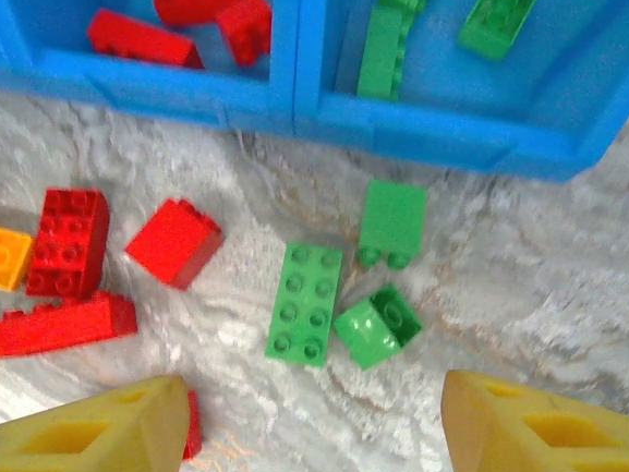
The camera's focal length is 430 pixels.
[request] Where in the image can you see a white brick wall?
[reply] I can't answer that: there isn't a white brick wall in the photo.
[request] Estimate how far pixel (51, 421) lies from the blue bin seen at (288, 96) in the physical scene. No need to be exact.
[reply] Just about 0.17 meters.
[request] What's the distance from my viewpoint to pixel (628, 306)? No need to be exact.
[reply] About 0.25 meters from the camera.
